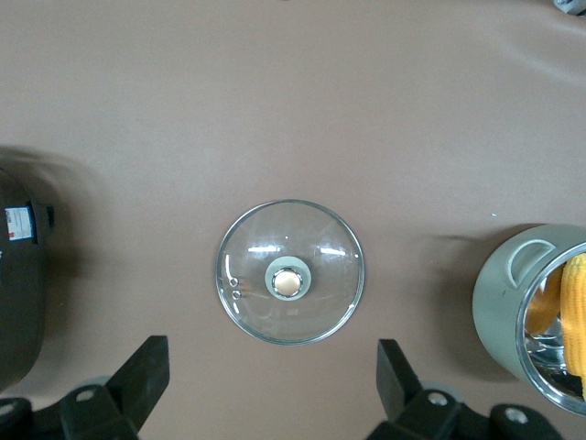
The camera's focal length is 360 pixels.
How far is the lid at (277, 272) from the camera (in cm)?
59.5
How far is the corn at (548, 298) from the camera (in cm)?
52.7
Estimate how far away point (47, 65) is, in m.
0.568
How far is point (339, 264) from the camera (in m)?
0.583
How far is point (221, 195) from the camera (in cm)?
57.9
